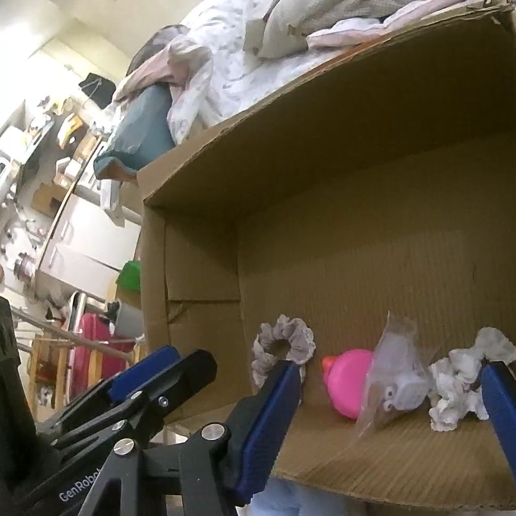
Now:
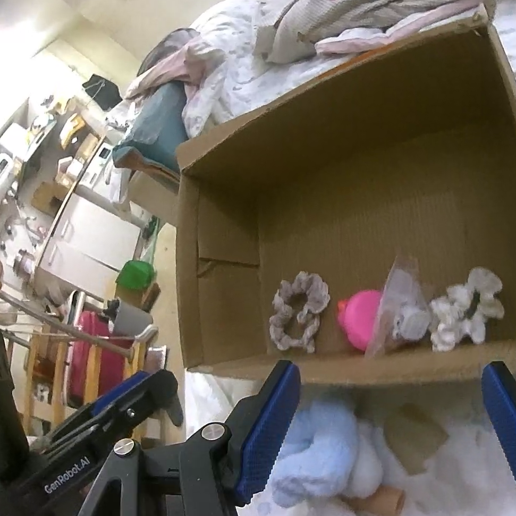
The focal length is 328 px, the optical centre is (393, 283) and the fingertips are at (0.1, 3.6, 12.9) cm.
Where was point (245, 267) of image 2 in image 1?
[224, 303]
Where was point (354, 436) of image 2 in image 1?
[343, 514]
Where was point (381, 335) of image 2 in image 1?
[371, 411]
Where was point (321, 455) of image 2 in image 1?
out of view
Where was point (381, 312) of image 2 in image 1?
[371, 382]
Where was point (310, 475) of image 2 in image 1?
out of view
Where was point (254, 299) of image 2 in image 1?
[236, 339]
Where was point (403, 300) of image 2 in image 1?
[396, 368]
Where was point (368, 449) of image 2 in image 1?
out of view
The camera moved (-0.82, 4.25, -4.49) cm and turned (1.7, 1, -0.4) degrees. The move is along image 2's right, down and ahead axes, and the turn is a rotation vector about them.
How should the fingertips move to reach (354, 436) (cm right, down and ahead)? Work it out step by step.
Same point in image 1: (343, 514)
Lens distortion: too large to triangulate
Depth ≈ 20.1 cm
Right of the camera ≈ -2.6 cm
Down from the camera ≈ 10.2 cm
From the fingertips = (right, down, depth) − fingertips = (-2.6, 10.2, 20.1) − (0.1, 3.6, 12.9) = (-2.7, 6.6, 7.2) cm
Between the fingers? no
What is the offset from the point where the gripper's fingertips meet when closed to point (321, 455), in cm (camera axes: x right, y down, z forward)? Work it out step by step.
Same point in image 1: out of view, so can't triangulate
Depth ≈ 18.4 cm
Right of the camera ≈ -4.6 cm
Down from the camera ≈ 10.9 cm
From the fingertips = (right, down, depth) − fingertips = (-4.6, 10.9, 18.4) − (0.1, 3.6, 12.9) = (-4.7, 7.3, 5.5) cm
Between the fingers? no
